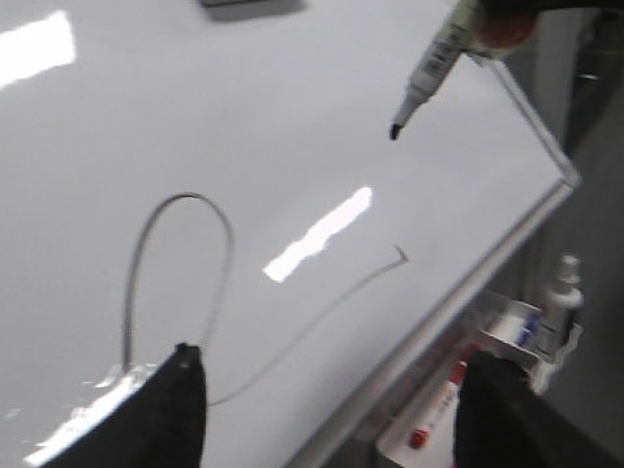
Measure the straight-line distance from the small bottle seen at (x=562, y=295) to the marker seen at (x=438, y=46). (in metres) Number only. 0.49
Measure the straight-line distance from point (x=420, y=295) to point (x=116, y=166). (in metres) Number only. 0.25
Measure the straight-line distance from point (x=424, y=11) to point (x=210, y=21). (in metres) Number only. 0.25
Measure the straight-line distance from point (x=433, y=60) to point (x=219, y=76). (in metres) Number only. 0.24
What is the depth value of the small bottle seen at (x=562, y=295)? (in metres) Number only. 0.70
What distance separates point (x=164, y=42) from the camera? (in metres) Number only. 0.46
Please tell me the depth of the marker seen at (x=438, y=46) as seen from the camera. (in metres) Number only. 0.28
Estimate how far from the lens point (x=420, y=295) is. (in metres) Number only. 0.51
